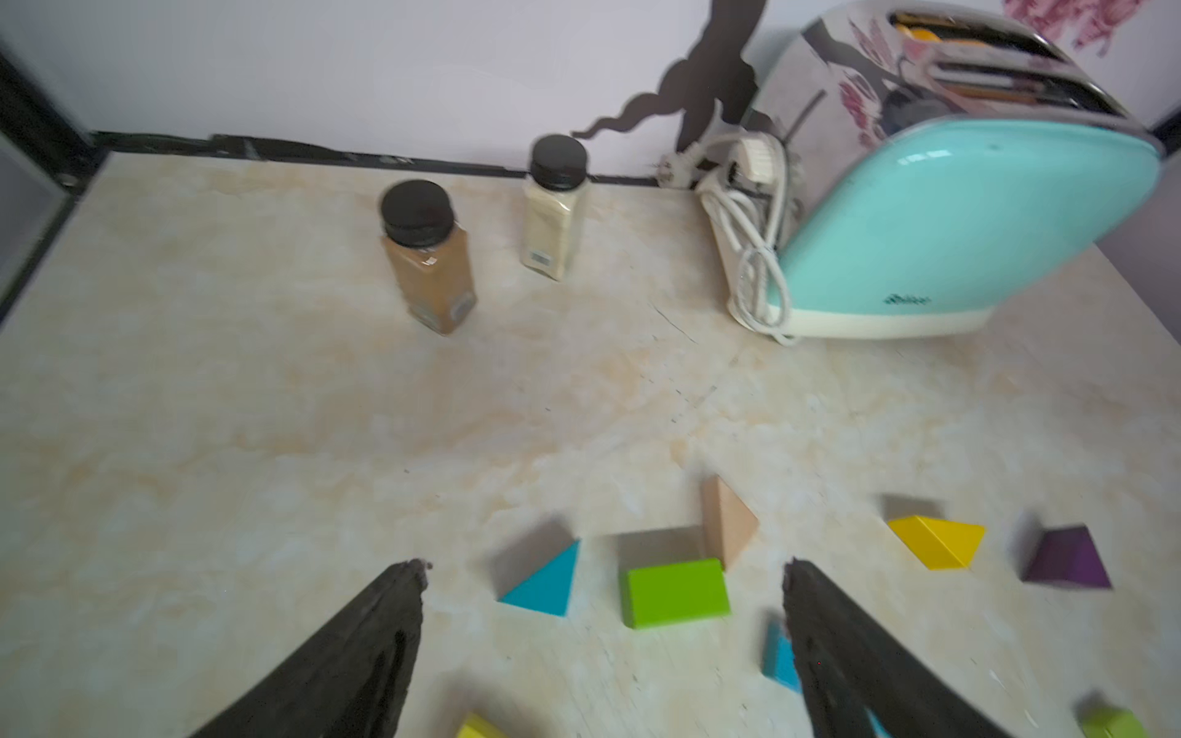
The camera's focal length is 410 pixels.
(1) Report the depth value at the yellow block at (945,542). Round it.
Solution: Around 0.29 m.
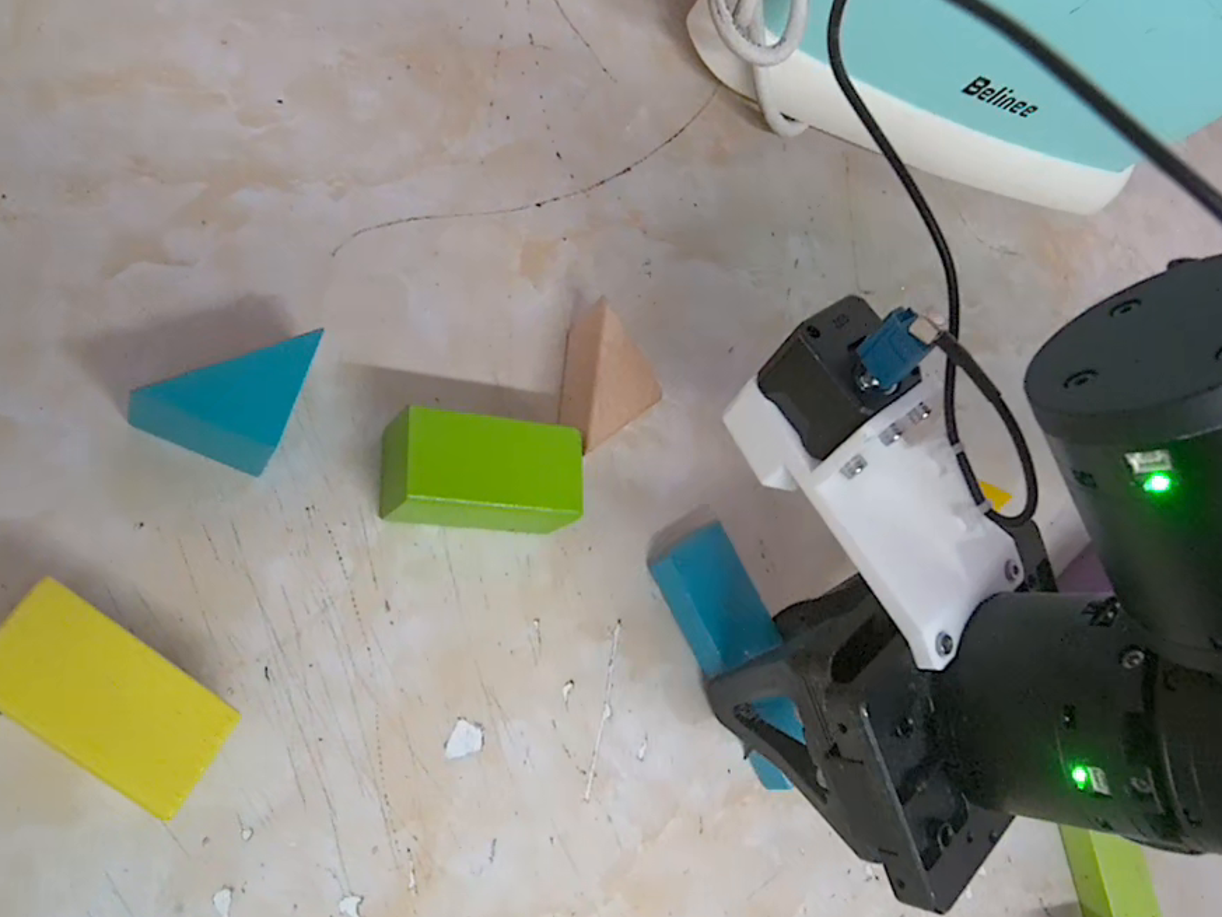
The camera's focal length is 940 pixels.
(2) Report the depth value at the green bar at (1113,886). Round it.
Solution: Around 0.39 m.
